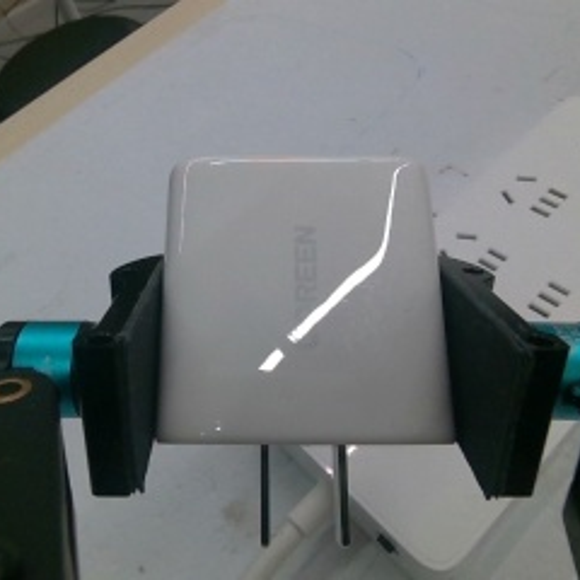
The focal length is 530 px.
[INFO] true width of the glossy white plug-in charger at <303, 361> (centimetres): 4
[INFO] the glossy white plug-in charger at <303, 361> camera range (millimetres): 73
